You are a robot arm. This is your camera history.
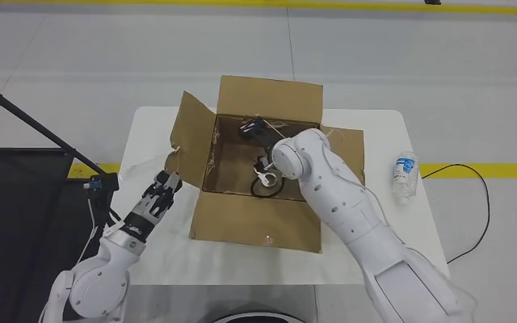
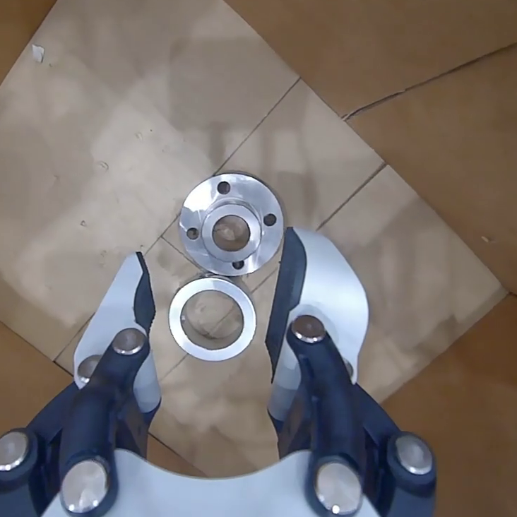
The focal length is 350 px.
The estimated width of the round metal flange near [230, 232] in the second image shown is 6 centimetres.
